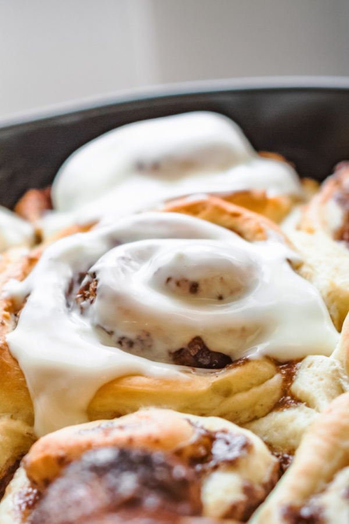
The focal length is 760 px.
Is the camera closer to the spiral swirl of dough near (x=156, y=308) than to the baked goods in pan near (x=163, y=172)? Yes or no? yes
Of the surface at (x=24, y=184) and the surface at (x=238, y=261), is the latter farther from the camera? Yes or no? no
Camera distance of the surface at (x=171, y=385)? 0.164 metres
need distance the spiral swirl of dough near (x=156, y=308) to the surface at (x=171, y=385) 0.018 metres
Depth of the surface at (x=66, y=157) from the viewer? 0.272 metres
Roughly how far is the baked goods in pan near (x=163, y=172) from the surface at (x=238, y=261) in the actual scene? 0.080 metres
